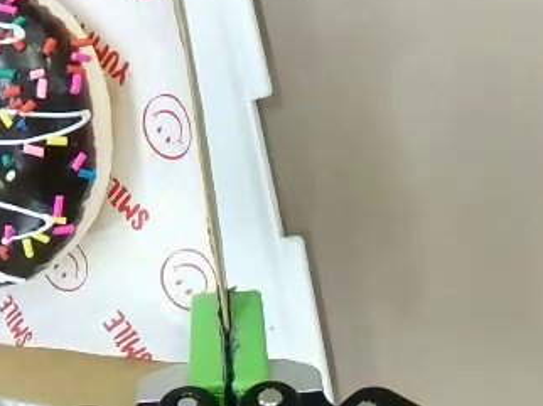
Operator: At what distance from the camera does the spot at (x=321, y=251) appear in centimetres? Answer in JSON.
Robot: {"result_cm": 44.5}
Operator: Which is the more faraway one, the spot at (x=248, y=342) or the spot at (x=390, y=347)? Answer in JSON.
Robot: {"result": "spot at (x=390, y=347)"}
Operator: What distance is the spot at (x=213, y=39) from the camera at in centimetres? Answer in JSON.
Robot: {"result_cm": 42.5}
Operator: Would the spot at (x=235, y=83) be more than 80cm from the camera in this shot? Answer in JSON.
Robot: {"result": false}
Operator: I want to know how far the spot at (x=439, y=255) is from the camera. (Unit: centimetres) Answer in JSON.
Robot: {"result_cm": 42.1}
Operator: At what distance from the camera does the spot at (x=505, y=275) appear in centimetres? Answer in JSON.
Robot: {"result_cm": 41.0}
Operator: Please compute the straight-line distance between the spot at (x=235, y=83) and the spot at (x=213, y=39). (Unit: centimetres) Answer in JSON.
Robot: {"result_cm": 3.6}
